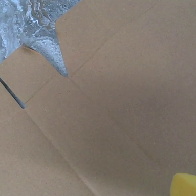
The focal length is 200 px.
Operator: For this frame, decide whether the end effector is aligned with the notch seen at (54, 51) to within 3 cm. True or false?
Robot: false
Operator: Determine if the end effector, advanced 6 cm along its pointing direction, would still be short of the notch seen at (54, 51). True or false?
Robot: true
